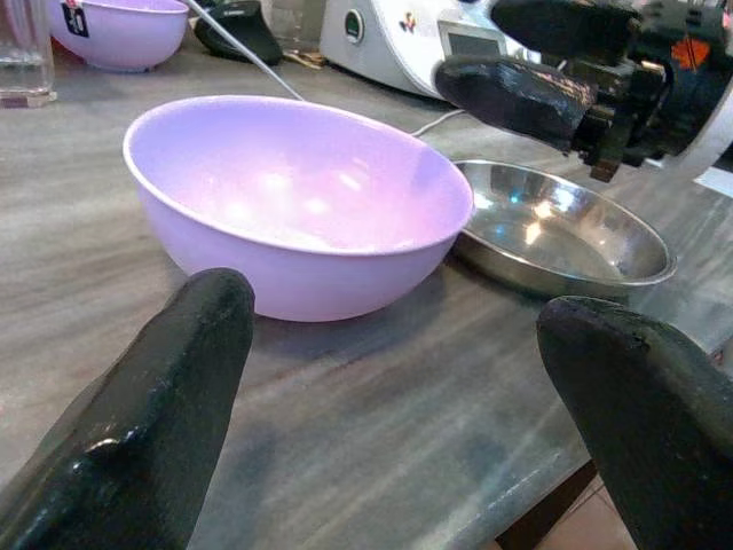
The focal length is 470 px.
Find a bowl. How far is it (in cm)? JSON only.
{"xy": [299, 194], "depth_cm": 26.4}
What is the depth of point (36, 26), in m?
0.32
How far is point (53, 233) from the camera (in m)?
0.23
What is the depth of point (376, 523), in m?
0.15
